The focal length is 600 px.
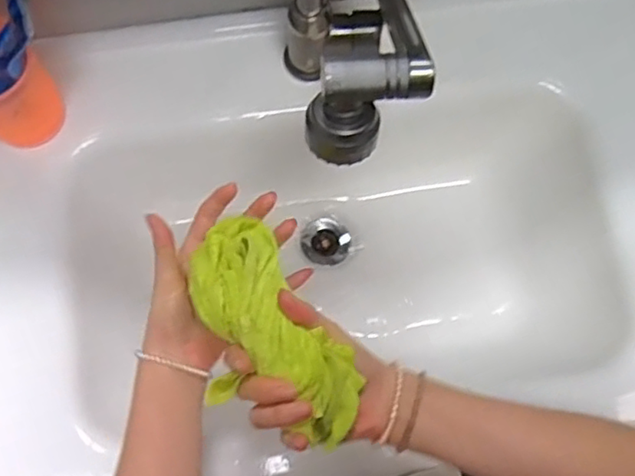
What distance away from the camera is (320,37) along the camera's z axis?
565 mm

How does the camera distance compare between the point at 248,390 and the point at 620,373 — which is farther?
the point at 620,373

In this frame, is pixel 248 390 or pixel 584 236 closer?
pixel 248 390

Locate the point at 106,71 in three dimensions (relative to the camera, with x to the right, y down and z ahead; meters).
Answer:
(-0.211, -0.166, 0.604)

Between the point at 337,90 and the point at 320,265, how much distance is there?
1.219 feet

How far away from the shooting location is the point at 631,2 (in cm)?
62.1

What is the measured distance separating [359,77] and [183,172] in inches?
14.07

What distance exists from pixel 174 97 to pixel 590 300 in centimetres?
47.3

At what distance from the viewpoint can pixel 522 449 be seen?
1.274 feet

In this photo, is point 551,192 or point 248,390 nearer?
point 248,390

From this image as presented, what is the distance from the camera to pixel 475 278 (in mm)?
662

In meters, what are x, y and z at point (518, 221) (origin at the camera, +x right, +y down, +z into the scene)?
(0.211, -0.017, 0.639)

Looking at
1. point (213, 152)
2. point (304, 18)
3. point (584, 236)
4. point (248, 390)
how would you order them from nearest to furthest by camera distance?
point (248, 390)
point (304, 18)
point (584, 236)
point (213, 152)

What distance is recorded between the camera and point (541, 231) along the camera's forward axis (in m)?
0.625

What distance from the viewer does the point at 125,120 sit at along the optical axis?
623mm

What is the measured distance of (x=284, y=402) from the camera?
0.365 meters

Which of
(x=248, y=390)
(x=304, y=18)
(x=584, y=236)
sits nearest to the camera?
(x=248, y=390)

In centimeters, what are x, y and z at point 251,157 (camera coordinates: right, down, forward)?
(-7.6, -9.1, 68.4)

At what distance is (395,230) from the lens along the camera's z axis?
0.700 meters

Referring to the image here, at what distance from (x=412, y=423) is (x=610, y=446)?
12.2 cm

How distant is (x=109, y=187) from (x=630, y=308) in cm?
53.0

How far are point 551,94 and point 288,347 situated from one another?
0.405 meters

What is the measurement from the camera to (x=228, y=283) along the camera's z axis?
1.262 feet
